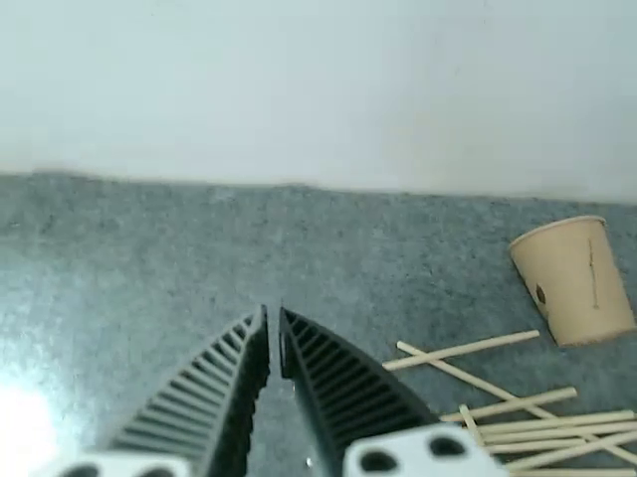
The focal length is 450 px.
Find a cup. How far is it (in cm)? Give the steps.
Position in the image: (576, 279)
Opposite edges: (552, 223), (589, 341)
Size in the image = √((589 - 552)² + (341 - 223)²) = 124 px
Actual size ≈ 8.8 cm
Depth = focal length · actual size / size in the image = 450 · 8.8 / 124 = 31.9 cm
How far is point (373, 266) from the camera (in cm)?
40.1
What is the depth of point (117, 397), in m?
0.347
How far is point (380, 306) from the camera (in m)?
0.380
